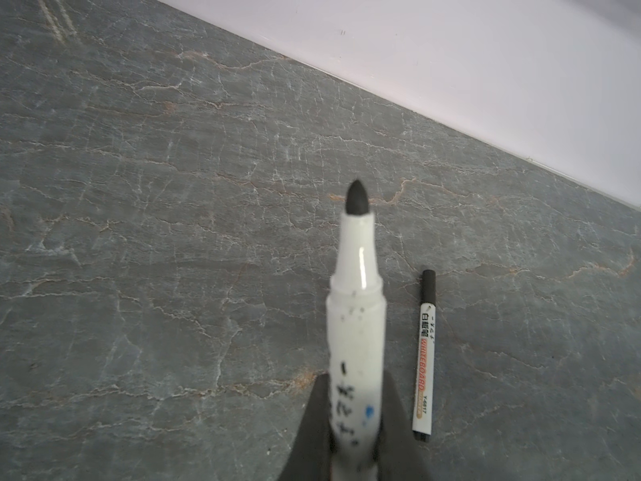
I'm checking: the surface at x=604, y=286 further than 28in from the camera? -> no
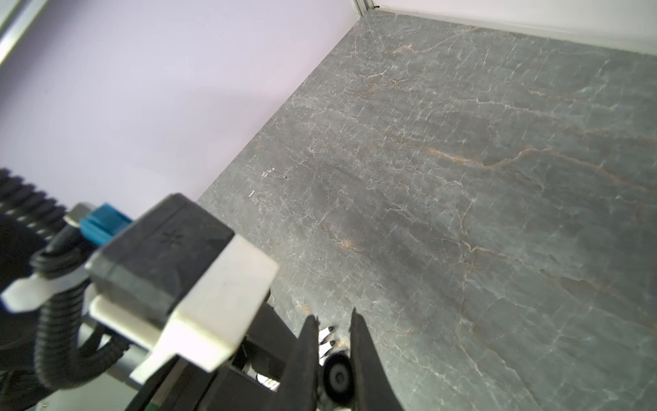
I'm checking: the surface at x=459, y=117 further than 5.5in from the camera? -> yes
